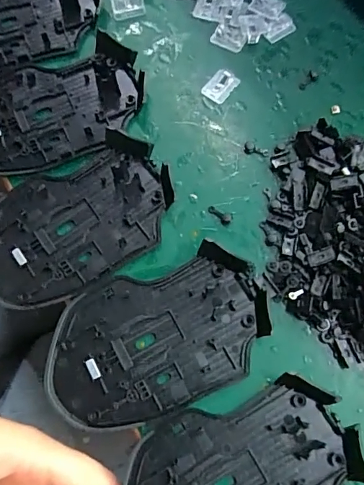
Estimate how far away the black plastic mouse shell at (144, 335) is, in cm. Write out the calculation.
Endpoints: (44, 385), (266, 294)
Physical span: about 12.2 cm
Span in pixels = sqrt((266 - 44)^2 + (385 - 294)^2) = 240 px
Focal length: about 440 px
Distance = focal length * physical span / span in pixels = 440 * 12.2 / 240 = 22.4 cm
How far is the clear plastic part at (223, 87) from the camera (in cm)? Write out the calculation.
Endpoints: (232, 73), (208, 99)
Physical span: about 2.2 cm
Span in pixels = sqrt((232 - 208)^2 + (99 - 73)^2) = 35 px
Distance = focal length * physical span / span in pixels = 440 * 2.2 / 35 = 27.7 cm
